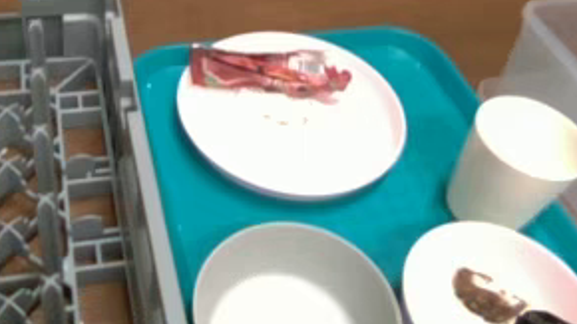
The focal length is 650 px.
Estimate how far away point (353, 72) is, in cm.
57.1
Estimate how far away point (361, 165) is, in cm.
50.9
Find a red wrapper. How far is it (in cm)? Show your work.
Pixel: (291, 72)
Opposite edges: (189, 69), (348, 75)
Size in the image = sqrt((348 - 189)^2 + (75 - 69)^2) = 159 px
True size ≈ 13.7 cm
Depth = focal length * true size / size in the image = 650 * 13.7 / 159 = 56.0 cm
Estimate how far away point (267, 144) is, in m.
0.516
